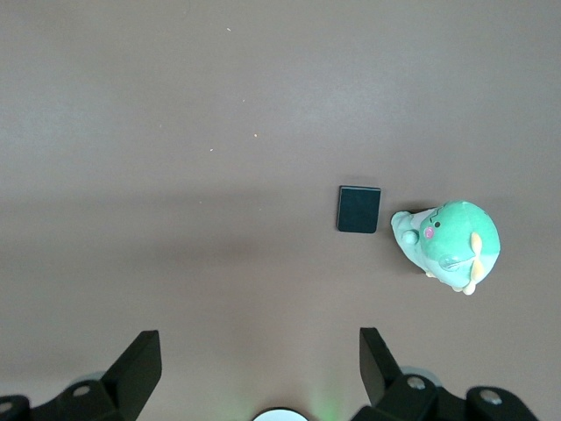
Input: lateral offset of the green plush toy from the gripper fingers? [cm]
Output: right 24.1
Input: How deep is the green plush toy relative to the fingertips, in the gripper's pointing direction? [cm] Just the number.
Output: 29.0
